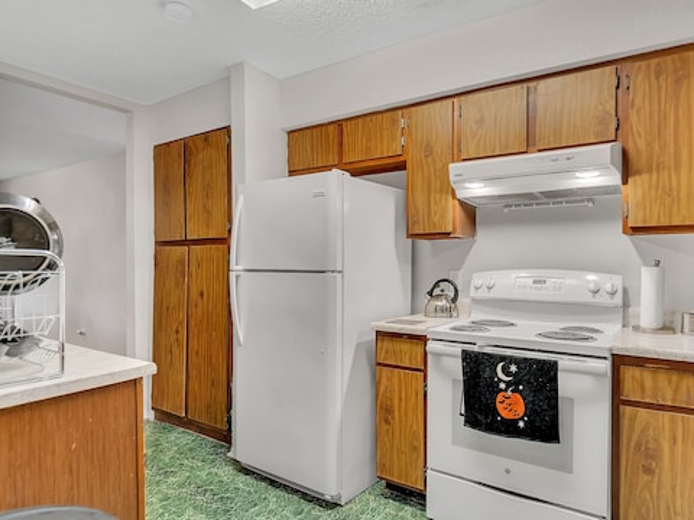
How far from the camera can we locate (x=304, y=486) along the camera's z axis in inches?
92.4

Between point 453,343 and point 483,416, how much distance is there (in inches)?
13.2

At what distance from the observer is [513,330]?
83.9 inches

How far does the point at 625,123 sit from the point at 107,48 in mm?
2755

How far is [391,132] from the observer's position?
2648 millimetres

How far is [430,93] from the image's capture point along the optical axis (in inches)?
97.5

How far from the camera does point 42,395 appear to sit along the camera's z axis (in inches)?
41.8

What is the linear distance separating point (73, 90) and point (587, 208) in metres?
3.35

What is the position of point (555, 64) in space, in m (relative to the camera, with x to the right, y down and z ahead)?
(0.98, -0.92, 2.11)

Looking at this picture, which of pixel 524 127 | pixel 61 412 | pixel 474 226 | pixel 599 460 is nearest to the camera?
pixel 61 412

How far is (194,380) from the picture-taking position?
10.7 feet

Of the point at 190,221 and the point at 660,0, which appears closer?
the point at 660,0

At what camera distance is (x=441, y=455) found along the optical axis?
2.10 metres

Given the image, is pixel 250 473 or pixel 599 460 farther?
pixel 250 473

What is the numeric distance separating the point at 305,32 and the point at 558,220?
1.68 metres

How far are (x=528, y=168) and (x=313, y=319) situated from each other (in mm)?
1258

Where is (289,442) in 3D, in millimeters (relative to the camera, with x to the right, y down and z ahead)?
(-294, 950, 2401)

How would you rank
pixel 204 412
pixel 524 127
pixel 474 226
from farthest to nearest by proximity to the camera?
pixel 204 412 → pixel 474 226 → pixel 524 127

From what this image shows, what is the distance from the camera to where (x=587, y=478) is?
1738 mm

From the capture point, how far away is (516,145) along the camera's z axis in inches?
87.1

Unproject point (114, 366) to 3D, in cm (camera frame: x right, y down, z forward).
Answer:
(-61, 28, 123)

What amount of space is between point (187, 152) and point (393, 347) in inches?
83.5
